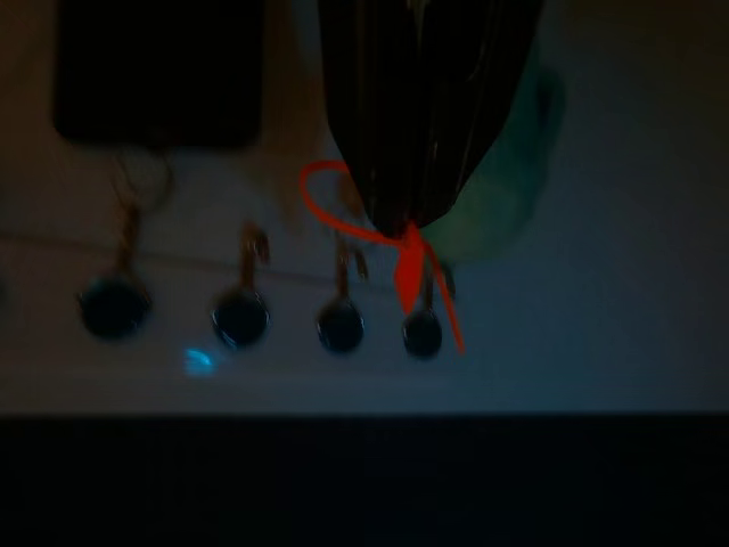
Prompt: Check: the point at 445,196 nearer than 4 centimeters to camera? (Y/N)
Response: N.

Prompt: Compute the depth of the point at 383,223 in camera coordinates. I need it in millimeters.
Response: Roughly 94 millimeters.

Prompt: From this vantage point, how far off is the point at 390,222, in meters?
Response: Roughly 0.093 meters from the viewpoint.

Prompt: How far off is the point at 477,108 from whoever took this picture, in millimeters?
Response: Approximately 73 millimeters.

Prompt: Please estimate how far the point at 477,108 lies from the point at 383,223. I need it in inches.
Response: 1.2 inches

